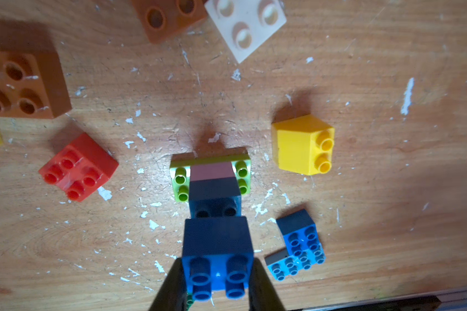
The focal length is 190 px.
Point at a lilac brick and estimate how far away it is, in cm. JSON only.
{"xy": [211, 172], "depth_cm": 13.2}
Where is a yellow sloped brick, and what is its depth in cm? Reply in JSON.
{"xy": [300, 144], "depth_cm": 12.7}
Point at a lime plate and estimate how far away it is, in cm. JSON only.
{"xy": [180, 179], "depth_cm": 14.4}
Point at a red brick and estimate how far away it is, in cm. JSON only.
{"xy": [78, 167], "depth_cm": 12.2}
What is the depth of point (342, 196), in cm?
18.9
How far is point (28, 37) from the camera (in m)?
0.104
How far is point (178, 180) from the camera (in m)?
0.144
